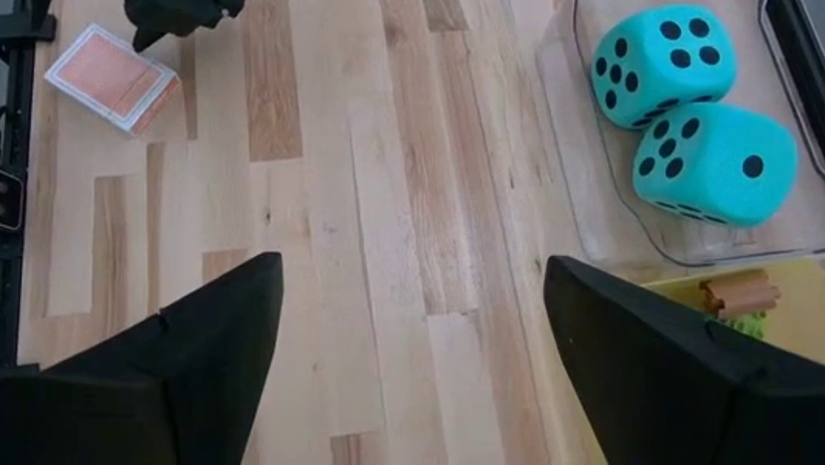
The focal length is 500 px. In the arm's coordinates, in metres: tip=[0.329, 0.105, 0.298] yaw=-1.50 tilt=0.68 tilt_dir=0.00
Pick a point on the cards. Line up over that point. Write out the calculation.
Cards: pixel (107, 75)
Spot straight below the gripper: (360, 335)
Gap right in the image ≈ -0.232 m
Gap up in the image ≈ 0.221 m
Image right, in the arm's axes = (cos(yaw), sin(yaw)) = (cos(-1.50), sin(-1.50)) = (0.071, -0.997)
Image up, in the arm's axes = (-sin(yaw), cos(yaw)) = (0.997, 0.071)
Move = gap right × image right + gap up × image up = -0.232 × (0.071, -0.997) + 0.221 × (0.997, 0.071) = (0.204, 0.247) m
New position = tip + move = (0.329, 0.105) + (0.204, 0.247) = (0.533, 0.352) m
Length of the move = √(0.204² + 0.247²) = 0.320 m
Lined up to begin with (within 0.02 m)? 0.320 ≥ 0.02, so no
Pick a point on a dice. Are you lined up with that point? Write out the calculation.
Dice: pixel (686, 95)
Spot straight below the gripper: (360, 335)
Gap right in the image ≈ 0.253 m
Gap up in the image ≈ 0.182 m
Image right, in the arm's axes = (cos(yaw), sin(yaw)) = (cos(-1.50), sin(-1.50)) = (0.071, -0.997)
Image up, in the arm's axes = (-sin(yaw), cos(yaw)) = (0.997, 0.071)
Move = gap right × image right + gap up × image up = 0.253 × (0.071, -0.997) + 0.182 × (0.997, 0.071) = (0.199, -0.239) m
New position = tip + move = (0.329, 0.105) + (0.199, -0.239) = (0.528, -0.134) m
Length of the move = √(0.199² + (-0.239)²) = 0.311 m
Lined up (within 0.02 m)? 0.311 ≥ 0.02, so no
